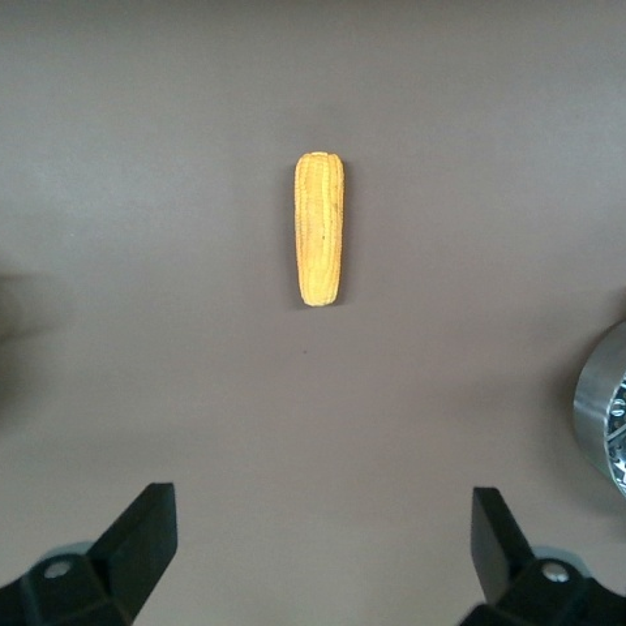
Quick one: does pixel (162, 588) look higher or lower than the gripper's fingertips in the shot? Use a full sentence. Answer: Pixel (162, 588) is lower in the shot.
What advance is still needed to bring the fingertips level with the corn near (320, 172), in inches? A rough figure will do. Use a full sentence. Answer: Projected onto the approach axis, the distance from the fingertips to the corn near (320, 172) comes to 14 inches.
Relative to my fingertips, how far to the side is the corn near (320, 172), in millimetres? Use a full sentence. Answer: Measured left/right from the fingertips, the corn near (320, 172) sits 27 millimetres left.
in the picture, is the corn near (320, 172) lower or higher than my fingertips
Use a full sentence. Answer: The corn near (320, 172) is higher in the picture.
